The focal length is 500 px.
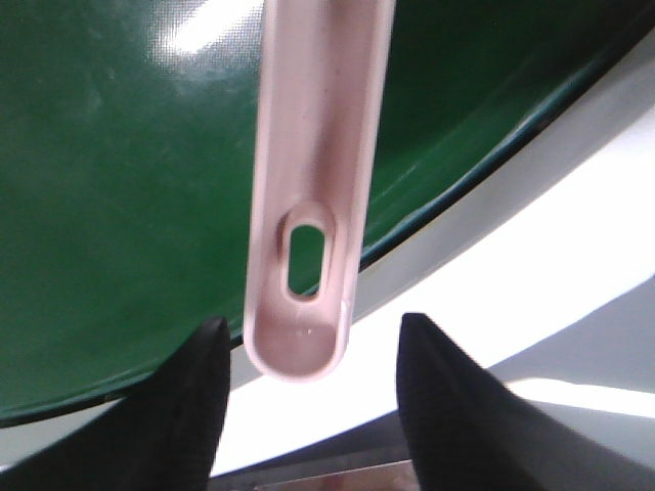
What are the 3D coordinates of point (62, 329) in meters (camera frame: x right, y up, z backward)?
(-0.153, -0.065, -0.311)

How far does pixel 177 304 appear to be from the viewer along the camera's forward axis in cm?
28.5

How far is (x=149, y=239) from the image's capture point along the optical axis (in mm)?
258

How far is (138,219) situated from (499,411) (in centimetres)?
21.1

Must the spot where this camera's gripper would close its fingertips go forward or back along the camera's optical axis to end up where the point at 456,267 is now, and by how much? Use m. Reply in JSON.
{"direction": "forward", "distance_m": 0.073}

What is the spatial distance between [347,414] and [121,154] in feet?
0.555

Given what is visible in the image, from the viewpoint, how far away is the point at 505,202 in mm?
185

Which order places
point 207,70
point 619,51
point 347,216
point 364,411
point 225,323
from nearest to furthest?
point 225,323
point 347,216
point 619,51
point 207,70
point 364,411

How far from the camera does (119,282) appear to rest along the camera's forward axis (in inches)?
11.03

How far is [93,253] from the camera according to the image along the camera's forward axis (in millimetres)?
269

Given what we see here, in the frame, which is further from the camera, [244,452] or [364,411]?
[244,452]

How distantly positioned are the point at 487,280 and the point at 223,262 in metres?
0.132

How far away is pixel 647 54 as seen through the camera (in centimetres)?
16.1

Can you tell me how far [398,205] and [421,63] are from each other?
0.065 m

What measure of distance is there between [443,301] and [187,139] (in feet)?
0.421

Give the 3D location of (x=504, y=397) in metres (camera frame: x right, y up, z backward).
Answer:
(0.031, -0.028, -0.083)

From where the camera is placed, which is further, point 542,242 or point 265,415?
point 265,415

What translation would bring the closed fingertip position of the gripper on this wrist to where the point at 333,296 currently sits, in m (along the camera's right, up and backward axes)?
(0.005, 0.009, -0.027)

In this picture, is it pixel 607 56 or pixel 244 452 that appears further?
pixel 244 452

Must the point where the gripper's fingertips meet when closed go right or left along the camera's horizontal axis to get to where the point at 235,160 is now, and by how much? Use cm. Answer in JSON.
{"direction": "left", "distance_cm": 3.5}

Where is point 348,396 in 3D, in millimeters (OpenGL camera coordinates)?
(17, -86, -252)

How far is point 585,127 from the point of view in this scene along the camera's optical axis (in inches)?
6.68

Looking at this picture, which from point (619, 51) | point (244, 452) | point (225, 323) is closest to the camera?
point (225, 323)

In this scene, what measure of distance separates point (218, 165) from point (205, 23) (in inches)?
2.41

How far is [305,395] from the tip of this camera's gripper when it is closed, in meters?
0.146

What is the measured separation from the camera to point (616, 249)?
178mm

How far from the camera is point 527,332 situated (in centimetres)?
20.8
